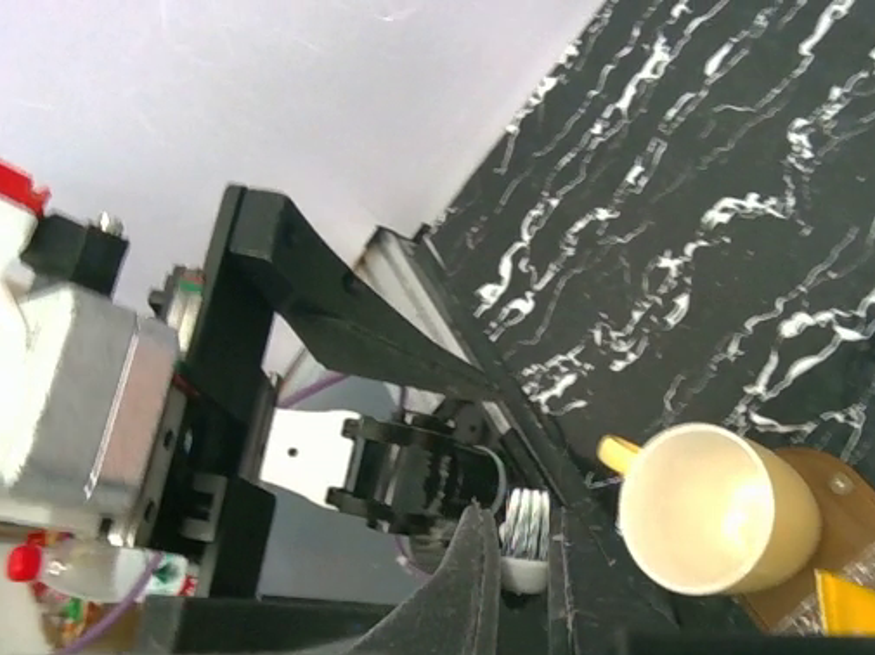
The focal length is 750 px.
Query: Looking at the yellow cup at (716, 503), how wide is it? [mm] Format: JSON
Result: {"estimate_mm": 96}
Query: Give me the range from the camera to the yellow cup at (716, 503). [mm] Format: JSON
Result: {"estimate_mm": 377}
